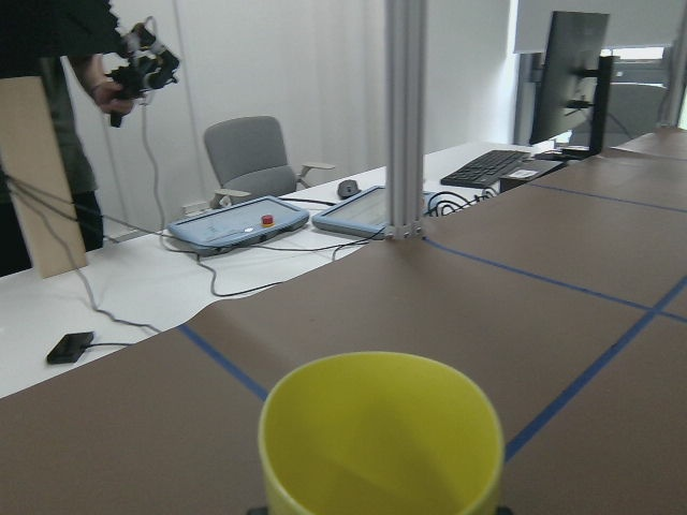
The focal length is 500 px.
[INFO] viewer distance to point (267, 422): 175 mm
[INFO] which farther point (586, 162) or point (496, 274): Point (586, 162)
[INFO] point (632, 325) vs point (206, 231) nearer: Point (632, 325)
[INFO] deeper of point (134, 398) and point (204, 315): Point (204, 315)
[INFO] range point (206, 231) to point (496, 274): 725 mm
